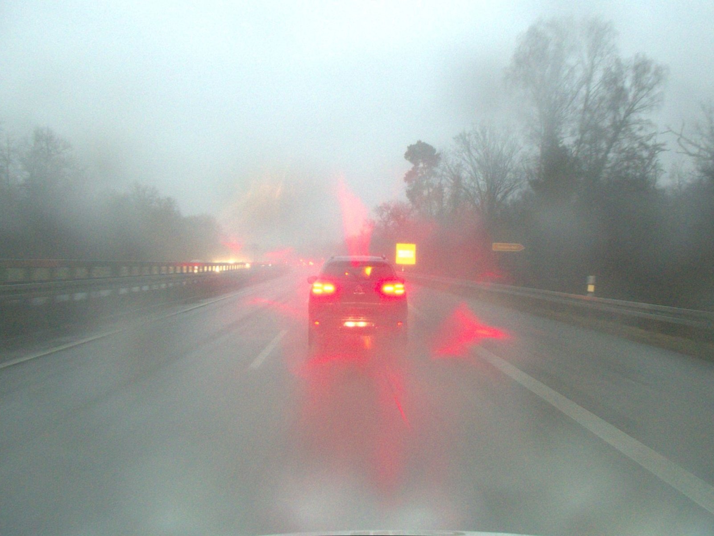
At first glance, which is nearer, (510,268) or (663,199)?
(663,199)

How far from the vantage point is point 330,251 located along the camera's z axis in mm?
11847

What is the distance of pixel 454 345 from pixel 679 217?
18.0 metres

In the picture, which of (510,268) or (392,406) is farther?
(510,268)

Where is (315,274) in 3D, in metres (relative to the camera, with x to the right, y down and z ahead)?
(-0.68, 0.11, 11.84)

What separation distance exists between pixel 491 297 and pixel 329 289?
2378 centimetres

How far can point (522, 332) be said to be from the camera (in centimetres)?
3433

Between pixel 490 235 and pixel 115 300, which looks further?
pixel 490 235

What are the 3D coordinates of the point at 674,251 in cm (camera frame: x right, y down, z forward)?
(1158, -56, 2609)

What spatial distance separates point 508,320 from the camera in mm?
34705

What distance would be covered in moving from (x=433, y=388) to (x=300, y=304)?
253 cm

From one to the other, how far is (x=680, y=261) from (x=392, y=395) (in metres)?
17.8

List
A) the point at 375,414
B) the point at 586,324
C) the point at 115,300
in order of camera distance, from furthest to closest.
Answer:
the point at 115,300
the point at 586,324
the point at 375,414

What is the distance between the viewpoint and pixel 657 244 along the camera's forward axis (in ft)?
89.1

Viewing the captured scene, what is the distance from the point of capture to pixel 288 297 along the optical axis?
1181 cm

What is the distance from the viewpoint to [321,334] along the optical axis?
38.9ft

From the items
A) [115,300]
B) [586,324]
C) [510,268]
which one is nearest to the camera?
[586,324]

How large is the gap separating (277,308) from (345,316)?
111cm

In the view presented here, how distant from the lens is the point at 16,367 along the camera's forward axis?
1070cm

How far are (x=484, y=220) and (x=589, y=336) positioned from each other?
610 inches

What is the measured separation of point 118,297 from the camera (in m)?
23.4

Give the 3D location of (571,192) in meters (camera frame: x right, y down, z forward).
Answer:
(14.38, -4.78, 47.89)

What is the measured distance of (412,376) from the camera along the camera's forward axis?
11.8m
